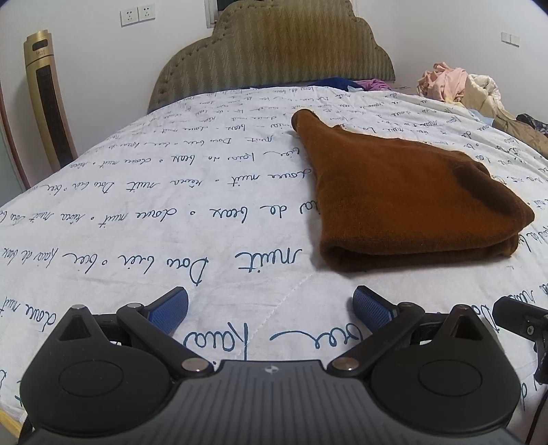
Determine whether the spot at (480, 129) is positioned farther from the camera than the spot at (321, 67).
Options: Yes | No

No

Looking at this photo, what's the depth of the spot at (346, 106)?
Options: 337 millimetres | 194 millimetres | 585 millimetres

585 millimetres

For the spot at (429, 258) and the spot at (178, 110), whose distance to the camera is larger?
Options: the spot at (429, 258) | the spot at (178, 110)

the spot at (178, 110)

What is the depth value of the spot at (251, 139)?
Options: 390 millimetres | 205 millimetres

390 millimetres

what's the real distance the spot at (480, 129) to the spot at (178, 110)
Options: 769 millimetres | 1455 millimetres

769 millimetres

How far into the scene is the spot at (334, 194), counting from the camera?
Options: 196 millimetres | 100 millimetres | 385 millimetres | 755 millimetres

196 millimetres

